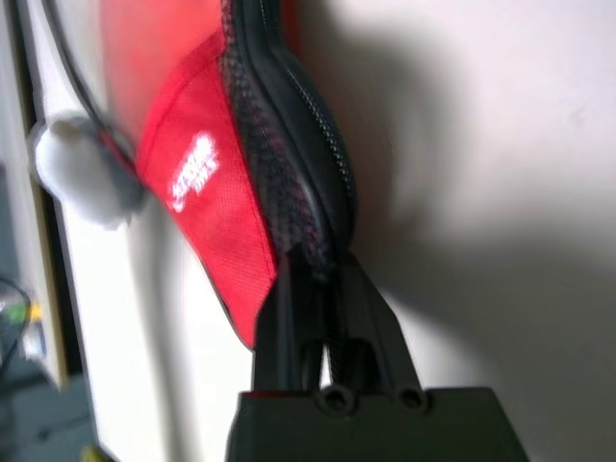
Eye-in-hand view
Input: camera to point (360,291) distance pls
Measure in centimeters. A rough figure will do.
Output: 10 centimeters
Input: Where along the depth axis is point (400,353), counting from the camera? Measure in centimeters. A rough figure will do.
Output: 9 centimeters
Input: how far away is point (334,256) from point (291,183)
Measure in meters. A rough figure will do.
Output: 0.03 meters
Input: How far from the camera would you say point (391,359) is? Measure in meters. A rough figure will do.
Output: 0.09 meters
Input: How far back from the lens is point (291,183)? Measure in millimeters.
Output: 122 millimeters
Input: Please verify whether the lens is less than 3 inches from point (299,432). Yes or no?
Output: yes
